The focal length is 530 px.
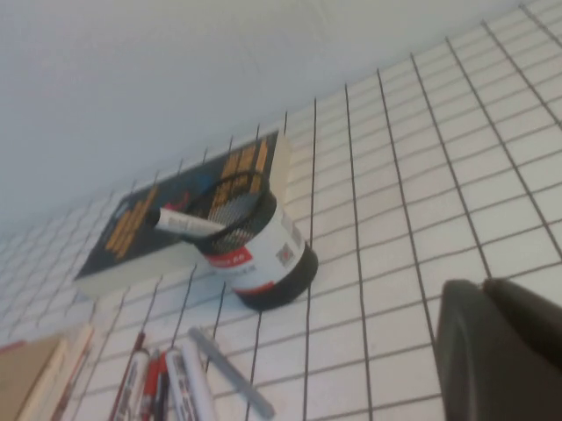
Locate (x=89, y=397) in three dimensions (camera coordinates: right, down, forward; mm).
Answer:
(-174, 171, 504)

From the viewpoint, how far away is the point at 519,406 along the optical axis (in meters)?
0.071

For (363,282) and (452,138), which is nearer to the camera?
(363,282)

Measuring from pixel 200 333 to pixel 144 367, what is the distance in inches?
2.31

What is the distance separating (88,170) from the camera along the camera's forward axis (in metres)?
0.913

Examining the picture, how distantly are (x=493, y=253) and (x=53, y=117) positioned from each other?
0.714m

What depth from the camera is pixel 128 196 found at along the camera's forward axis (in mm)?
756

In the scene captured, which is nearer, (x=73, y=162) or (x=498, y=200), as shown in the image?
(x=498, y=200)

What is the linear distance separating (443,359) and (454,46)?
64.1cm

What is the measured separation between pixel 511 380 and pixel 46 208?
1.008 meters

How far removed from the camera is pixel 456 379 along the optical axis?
10.5 centimetres

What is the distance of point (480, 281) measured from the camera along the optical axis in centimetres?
37.6

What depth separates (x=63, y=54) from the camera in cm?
78.1

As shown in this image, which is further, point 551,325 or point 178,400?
point 178,400

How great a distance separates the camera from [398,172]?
0.531 m

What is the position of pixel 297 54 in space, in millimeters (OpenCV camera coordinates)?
(33, -227, 743)

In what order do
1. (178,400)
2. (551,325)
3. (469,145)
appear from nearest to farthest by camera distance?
(551,325) < (178,400) < (469,145)

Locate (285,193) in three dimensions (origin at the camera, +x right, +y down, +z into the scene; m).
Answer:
(0.014, -0.027, 0.612)

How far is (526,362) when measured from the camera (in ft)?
0.270

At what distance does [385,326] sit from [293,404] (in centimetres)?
8.7

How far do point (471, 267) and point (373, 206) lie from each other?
134 millimetres

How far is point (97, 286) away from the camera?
63.5 cm

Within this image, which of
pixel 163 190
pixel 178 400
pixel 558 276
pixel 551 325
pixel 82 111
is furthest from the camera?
pixel 82 111
